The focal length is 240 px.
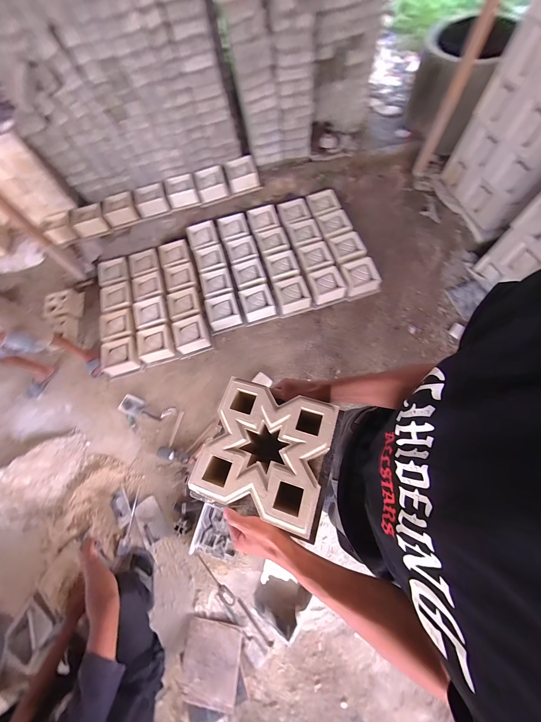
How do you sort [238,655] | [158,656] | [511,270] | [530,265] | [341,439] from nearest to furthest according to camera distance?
[341,439] < [158,656] < [238,655] < [530,265] < [511,270]

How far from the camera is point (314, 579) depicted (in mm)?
351

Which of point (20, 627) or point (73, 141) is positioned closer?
point (20, 627)

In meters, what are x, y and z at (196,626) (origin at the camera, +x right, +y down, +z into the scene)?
(-0.354, 1.272, 1.124)

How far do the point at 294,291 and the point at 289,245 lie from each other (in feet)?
1.413

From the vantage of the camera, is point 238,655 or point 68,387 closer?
point 238,655

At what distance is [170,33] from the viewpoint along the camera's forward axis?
4.232 feet

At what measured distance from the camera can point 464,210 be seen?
2051 mm

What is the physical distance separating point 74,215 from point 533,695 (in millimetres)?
2650

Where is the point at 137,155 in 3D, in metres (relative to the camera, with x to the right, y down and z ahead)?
(-0.933, -1.438, 1.769)

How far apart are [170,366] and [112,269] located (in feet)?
3.446

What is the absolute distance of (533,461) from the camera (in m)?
0.154

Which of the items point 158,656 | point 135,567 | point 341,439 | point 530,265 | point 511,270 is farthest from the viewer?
point 511,270

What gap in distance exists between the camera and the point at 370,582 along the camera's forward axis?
35.0cm

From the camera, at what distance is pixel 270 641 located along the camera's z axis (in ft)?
3.568

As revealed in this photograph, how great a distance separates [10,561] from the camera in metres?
1.326

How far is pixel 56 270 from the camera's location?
2.084 m

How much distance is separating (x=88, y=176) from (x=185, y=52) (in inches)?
40.31

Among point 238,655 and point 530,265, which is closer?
point 238,655

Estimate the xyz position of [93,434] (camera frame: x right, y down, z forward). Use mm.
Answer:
(-1123, 472, 1534)

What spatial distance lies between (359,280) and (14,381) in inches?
105.15

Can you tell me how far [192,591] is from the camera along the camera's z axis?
1.184 m

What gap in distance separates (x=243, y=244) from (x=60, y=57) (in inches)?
49.33
